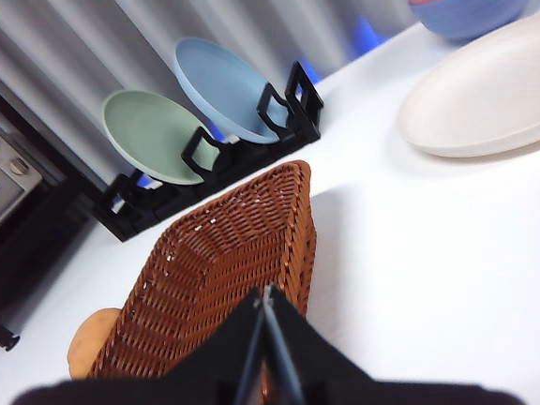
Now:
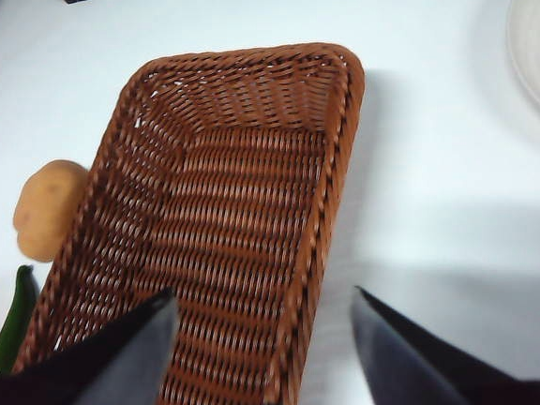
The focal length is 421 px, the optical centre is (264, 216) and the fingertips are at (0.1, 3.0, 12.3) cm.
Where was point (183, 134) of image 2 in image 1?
[203, 265]
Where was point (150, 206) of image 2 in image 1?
[178, 313]
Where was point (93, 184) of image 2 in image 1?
[133, 296]
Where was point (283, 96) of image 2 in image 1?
[266, 207]
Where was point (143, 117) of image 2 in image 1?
[173, 255]
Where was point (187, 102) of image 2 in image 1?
[204, 241]
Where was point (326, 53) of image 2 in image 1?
[285, 165]
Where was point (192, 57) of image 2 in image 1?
[204, 206]
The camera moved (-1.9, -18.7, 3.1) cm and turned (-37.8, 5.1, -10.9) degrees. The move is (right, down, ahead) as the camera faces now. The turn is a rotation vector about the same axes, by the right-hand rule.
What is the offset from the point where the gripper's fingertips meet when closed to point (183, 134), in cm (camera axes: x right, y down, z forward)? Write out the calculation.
In image 1: (203, 265)
Lens distortion: small
Without the rotation = (203, 265) rotated by (37.8, -5.1, 10.9) degrees = (170, -60)
Shift in y = -60 − 134 = -194 px
Pixels from centre = -60 − 216 = -276 px
Depth = (focal length × move down − pixels from centre × move ahead) ÷ shift = (421 × (-18.7) − (-276) × 3.1) ÷ (-194) = (-7872.7 − (-855.6)) ÷ (-194) = -7017.1 ÷ (-194) = 36.2 cm
Right of the camera = (x − centre x) × depth ÷ focal length = (183 − 264) × 36.2 ÷ 421 = -7.0 cm
Down from the camera = (y − centre y) × depth ÷ focal length = (134 − 216) × 36.2 ÷ 421 = -7.1 cm
From the fingertips = (right, down, depth) − fingertips = (-7.0, -7.1, 36.2) − (0.1, 3.0, 12.3) = (-7.1, -10.1, 23.9) cm
If I closed now, would that point be between the fingertips? no
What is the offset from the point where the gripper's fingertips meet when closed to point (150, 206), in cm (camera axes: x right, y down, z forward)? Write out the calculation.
In image 1: (178, 313)
Lens distortion: small
Without the rotation = (178, 313) rotated by (37.8, -5.1, 10.9) degrees = (138, -4)
Shift in y = -4 − 206 = -210 px
Pixels from centre = -4 − 216 = -220 px
Depth = (focal length × move down − pixels from centre × move ahead) ÷ shift = (421 × (-18.7) − (-220) × 3.1) ÷ (-210) = (-7872.7 − (-682)) ÷ (-210) = -7190.7 ÷ (-210) = 34.2 cm
Right of the camera = (x − centre x) × depth ÷ focal length = (150 − 264) × 34.2 ÷ 421 = -9.3 cm
Down from the camera = (y − centre y) × depth ÷ focal length = (206 − 216) × 34.2 ÷ 421 = -0.8 cm
From the fingertips = (right, down, depth) − fingertips = (-9.3, -0.8, 34.2) − (0.1, 3.0, 12.3) = (-9.4, -3.8, 21.9) cm
If I closed now, would that point be between the fingertips? no
